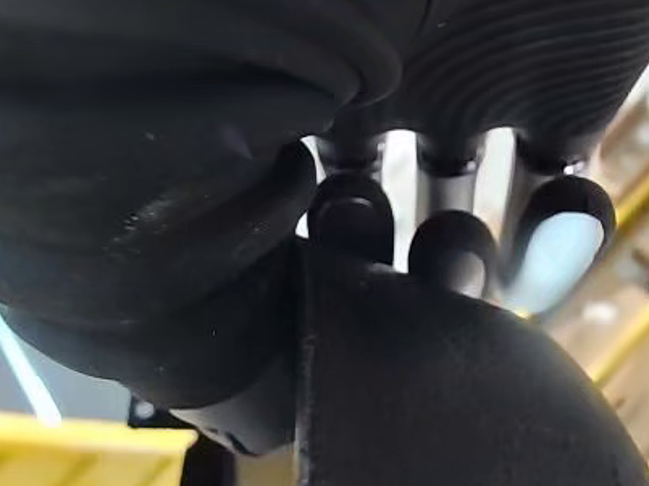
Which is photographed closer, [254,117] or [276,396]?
[254,117]

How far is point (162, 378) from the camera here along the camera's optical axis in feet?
0.240

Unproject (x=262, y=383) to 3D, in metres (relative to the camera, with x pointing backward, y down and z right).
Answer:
(-0.080, 0.023, -0.010)

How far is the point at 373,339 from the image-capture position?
6.8 centimetres

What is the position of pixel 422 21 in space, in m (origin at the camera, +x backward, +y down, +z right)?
(-0.068, -0.028, 0.013)

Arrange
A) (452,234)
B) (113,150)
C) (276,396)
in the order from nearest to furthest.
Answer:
1. (113,150)
2. (276,396)
3. (452,234)

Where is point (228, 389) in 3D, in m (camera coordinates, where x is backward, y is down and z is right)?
(-0.078, 0.024, -0.015)

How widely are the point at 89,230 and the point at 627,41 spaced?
0.260ft

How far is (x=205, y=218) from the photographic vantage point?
6.4 centimetres

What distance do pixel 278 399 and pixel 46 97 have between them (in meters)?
0.054

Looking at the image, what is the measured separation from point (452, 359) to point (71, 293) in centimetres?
5.1

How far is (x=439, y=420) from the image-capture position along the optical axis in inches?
2.32

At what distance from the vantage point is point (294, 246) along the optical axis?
0.083m

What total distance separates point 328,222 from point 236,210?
1.76 inches

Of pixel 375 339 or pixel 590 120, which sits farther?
pixel 590 120

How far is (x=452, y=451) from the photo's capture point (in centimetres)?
5.6

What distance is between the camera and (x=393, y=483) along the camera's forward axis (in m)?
0.050

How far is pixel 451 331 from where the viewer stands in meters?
0.072

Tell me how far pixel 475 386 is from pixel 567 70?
2.11 inches

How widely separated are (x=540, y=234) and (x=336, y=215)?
4.6 centimetres

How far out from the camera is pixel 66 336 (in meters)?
0.070

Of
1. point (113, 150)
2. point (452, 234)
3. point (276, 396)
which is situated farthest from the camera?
point (452, 234)
